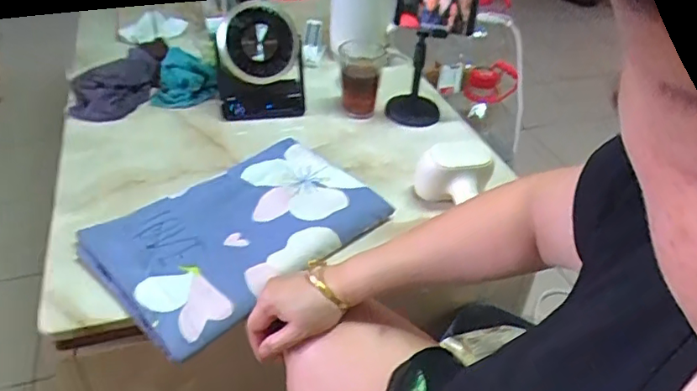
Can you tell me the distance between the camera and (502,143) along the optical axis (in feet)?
4.435

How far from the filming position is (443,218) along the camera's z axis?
0.563m

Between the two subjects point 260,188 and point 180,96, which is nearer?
point 260,188

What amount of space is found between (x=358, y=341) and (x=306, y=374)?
65mm

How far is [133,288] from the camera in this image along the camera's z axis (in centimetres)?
68.1

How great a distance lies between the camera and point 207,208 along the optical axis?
0.810 meters

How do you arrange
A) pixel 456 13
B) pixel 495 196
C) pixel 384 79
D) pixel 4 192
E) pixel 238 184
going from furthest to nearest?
pixel 4 192, pixel 384 79, pixel 456 13, pixel 238 184, pixel 495 196

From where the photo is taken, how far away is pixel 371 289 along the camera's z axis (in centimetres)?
57.7

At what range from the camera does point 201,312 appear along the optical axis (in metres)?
0.671

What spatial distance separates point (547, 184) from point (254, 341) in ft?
1.144

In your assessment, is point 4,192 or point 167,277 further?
point 4,192

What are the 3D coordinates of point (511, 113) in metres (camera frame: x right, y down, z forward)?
(0.404, -0.203, 1.361)

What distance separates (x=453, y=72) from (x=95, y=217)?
1131 mm

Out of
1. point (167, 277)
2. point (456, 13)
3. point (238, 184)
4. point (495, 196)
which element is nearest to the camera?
point (495, 196)

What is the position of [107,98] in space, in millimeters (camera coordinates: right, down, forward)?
(-465, -187, 1058)

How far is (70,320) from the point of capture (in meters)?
0.675

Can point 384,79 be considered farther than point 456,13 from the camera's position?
Yes

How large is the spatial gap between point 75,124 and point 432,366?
0.828 metres

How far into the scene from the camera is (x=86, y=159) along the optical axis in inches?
35.52

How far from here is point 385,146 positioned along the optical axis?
1.003 metres

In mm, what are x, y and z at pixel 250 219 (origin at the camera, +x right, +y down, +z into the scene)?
(-144, 35, 810)

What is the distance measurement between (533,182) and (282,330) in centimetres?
30.2
